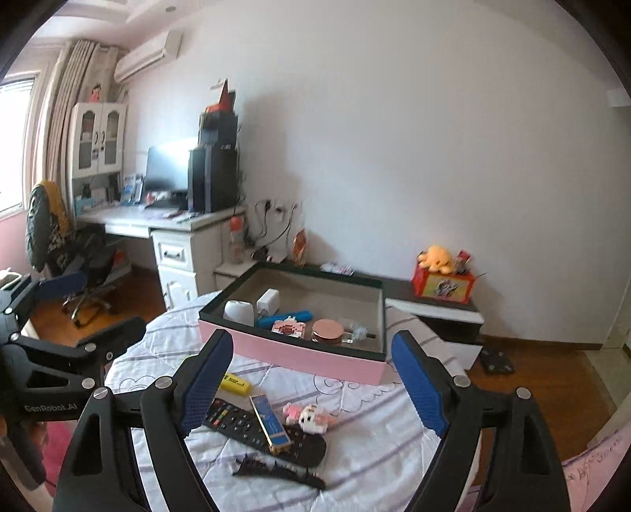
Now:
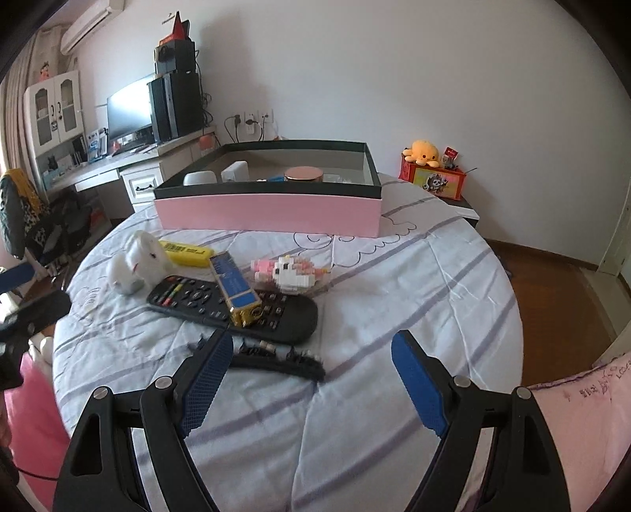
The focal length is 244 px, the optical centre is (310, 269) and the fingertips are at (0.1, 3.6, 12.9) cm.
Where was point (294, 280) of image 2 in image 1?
[314, 428]
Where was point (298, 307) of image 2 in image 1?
[313, 442]
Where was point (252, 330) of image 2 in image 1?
[281, 456]
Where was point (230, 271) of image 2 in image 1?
[268, 414]
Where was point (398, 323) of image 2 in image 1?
[379, 458]
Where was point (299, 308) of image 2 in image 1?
[313, 443]
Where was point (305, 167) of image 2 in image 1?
[329, 322]
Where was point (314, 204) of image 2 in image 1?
[332, 359]
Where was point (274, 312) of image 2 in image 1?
[297, 445]
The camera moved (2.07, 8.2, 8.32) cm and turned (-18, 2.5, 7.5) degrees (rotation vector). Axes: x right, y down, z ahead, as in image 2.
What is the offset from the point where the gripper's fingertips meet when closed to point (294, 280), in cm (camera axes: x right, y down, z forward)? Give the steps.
Match in image 1: (314, 428)
Lens distortion: too large to triangulate
Depth by eye ≈ 17.0 cm
Right of the camera = (x − centre x) × depth / focal length = (294 − 310) × 17.0 / 244 = -1.1 cm
Down from the camera = (y − centre y) × depth / focal length = (280 − 269) × 17.0 / 244 = 0.8 cm
Offset = (right, down, depth) − fingertips = (-1.1, 0.8, 17.0) − (0.1, 3.6, 12.9) = (-1.2, -2.8, 4.1) cm
Would closing now pinch that exact spot? no
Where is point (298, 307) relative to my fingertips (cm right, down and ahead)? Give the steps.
Match in image 1: (313, 442)
Lens distortion: too large to triangulate
Depth by eye ≈ 17.1 cm
Right of the camera = (x − centre x) × depth / focal length = (298 − 310) × 17.1 / 244 = -0.8 cm
Down from the camera = (y − centre y) × depth / focal length = (307 − 269) × 17.1 / 244 = 2.7 cm
Offset = (right, down, depth) − fingertips = (-0.8, 2.7, 17.1) − (0.1, 3.6, 12.9) = (-0.9, -0.9, 4.2) cm
Would closing now pinch that exact spot? no
